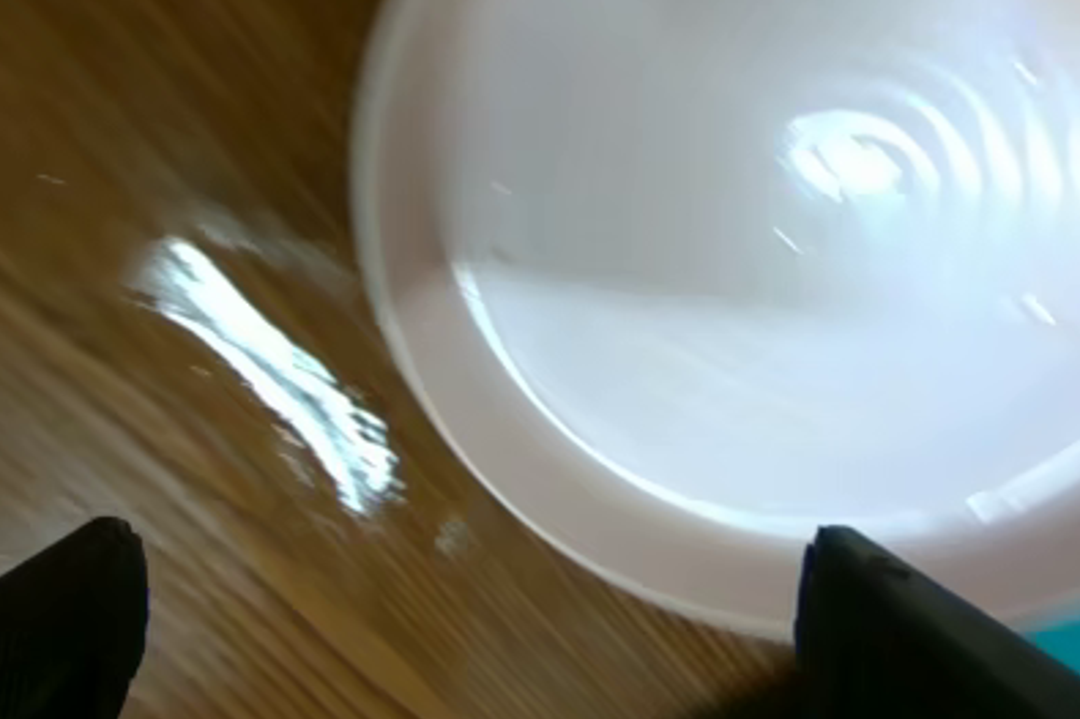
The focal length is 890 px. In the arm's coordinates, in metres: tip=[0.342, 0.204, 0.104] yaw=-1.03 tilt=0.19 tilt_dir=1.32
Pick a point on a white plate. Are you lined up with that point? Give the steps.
White plate: pixel (854, 58)
Going straight down, the gripper lands at: (533, 253)
Error right in the picture ~ 0.062 m
Error up in the picture ~ 0.043 m
Picture right, in the arm's axes = (cos(yaw), sin(yaw)) = (cos(-1.03), sin(-1.03)) = (0.515, -0.857)
Picture up, in the arm's axes = (-sin(yaw), cos(yaw)) = (0.857, 0.515)
Move = error right * picture right + error up * picture up = 0.062 * (0.515, -0.857) + 0.043 * (0.857, 0.515) = (0.069, -0.031) m
Goal = tip + move = (0.342, 0.204) + (0.069, -0.031) = (0.411, 0.173) m
Distance to move = sqrt(0.069**2 + (-0.031)**2) = 0.076 m
Lined up (within 0.02 m)? 0.076 >= 0.02, so no
